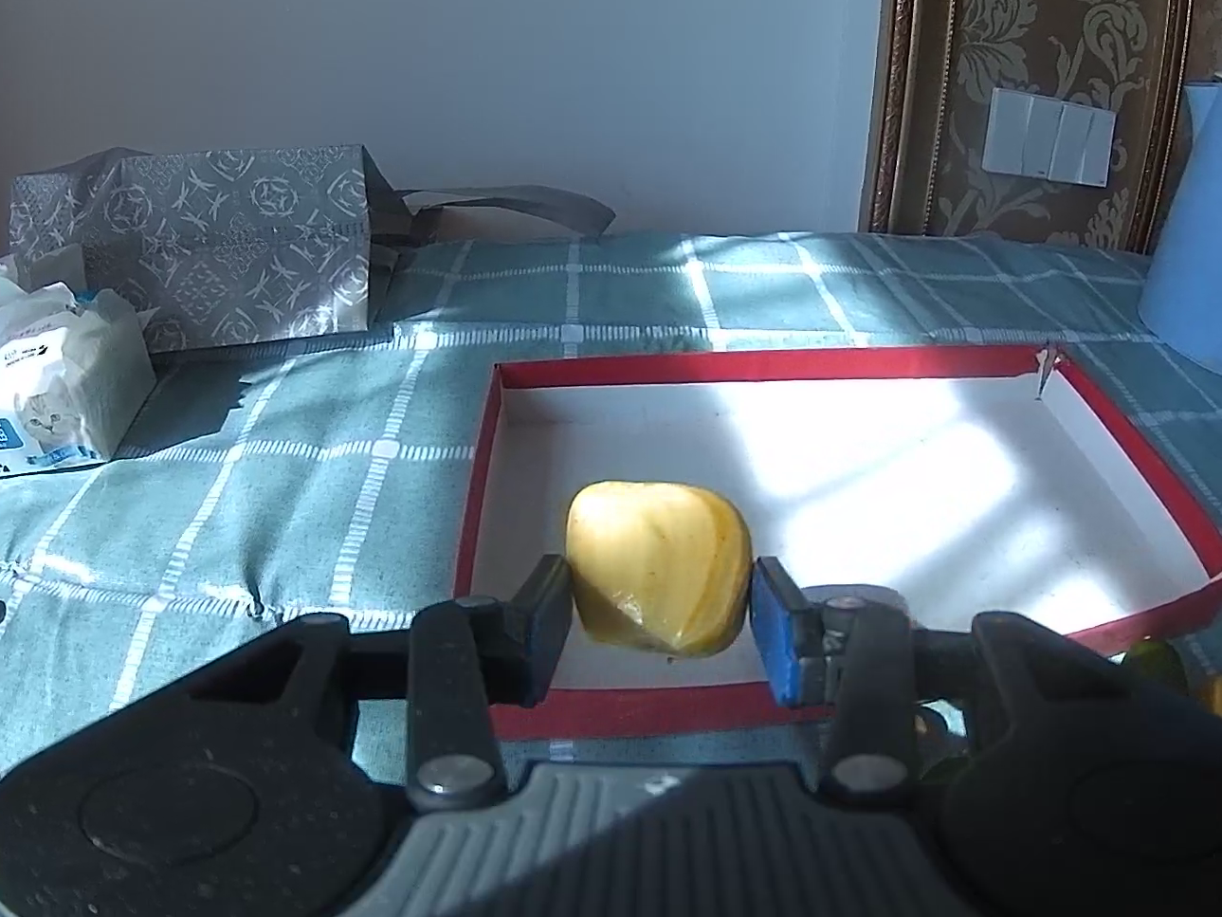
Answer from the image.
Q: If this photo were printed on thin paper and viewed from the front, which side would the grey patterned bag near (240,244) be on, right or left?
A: left
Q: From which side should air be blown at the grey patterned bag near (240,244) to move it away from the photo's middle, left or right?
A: right
